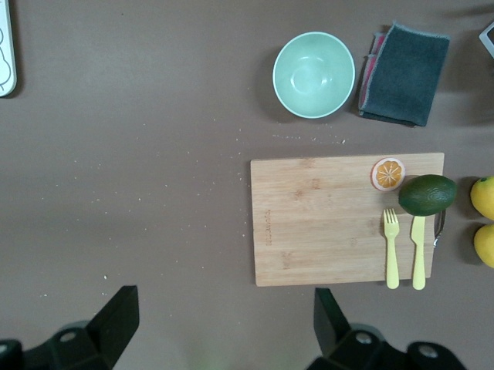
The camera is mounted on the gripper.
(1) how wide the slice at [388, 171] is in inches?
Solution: 2.2 inches
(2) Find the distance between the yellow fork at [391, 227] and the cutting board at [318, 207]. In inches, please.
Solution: 5.2 inches
